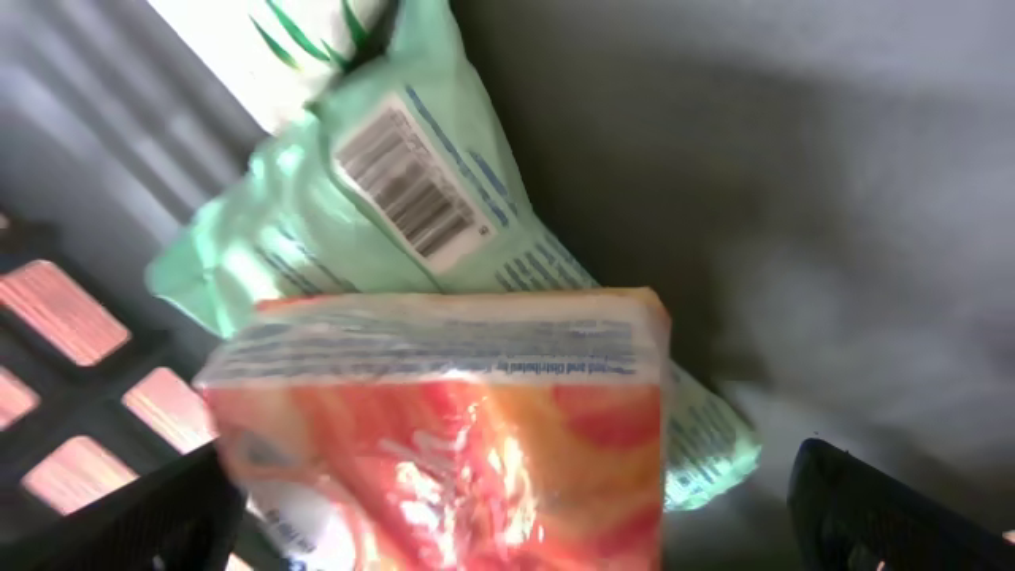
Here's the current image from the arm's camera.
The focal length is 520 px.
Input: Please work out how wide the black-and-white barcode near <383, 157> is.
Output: Close to 0.5 inches.
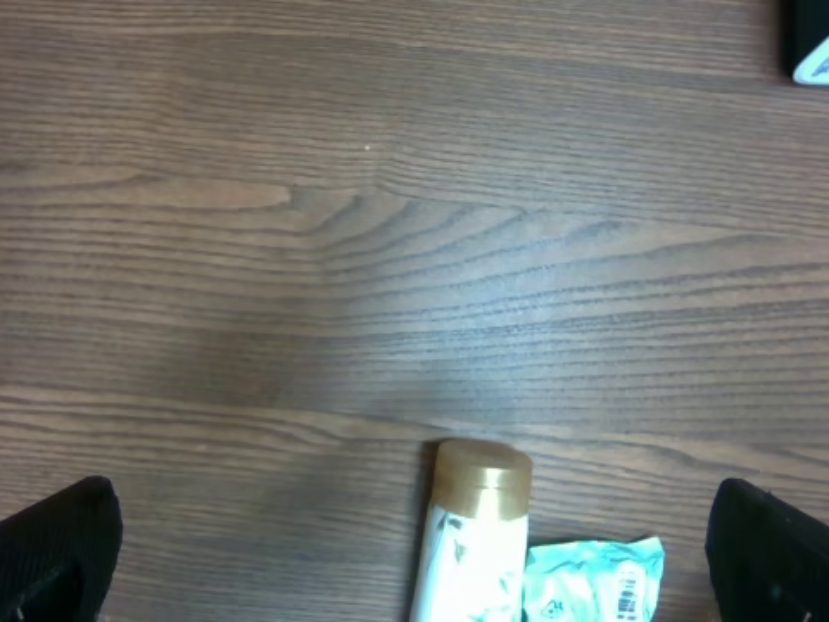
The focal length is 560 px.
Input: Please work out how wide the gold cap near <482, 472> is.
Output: Close to 1.7 inches.
